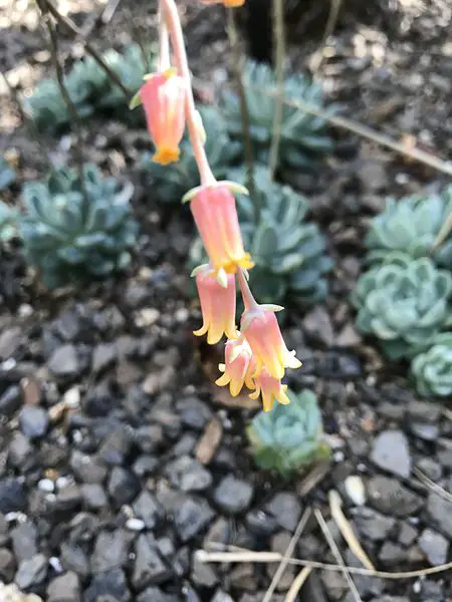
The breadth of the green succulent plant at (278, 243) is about 7 cm.
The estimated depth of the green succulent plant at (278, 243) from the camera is 48 cm.
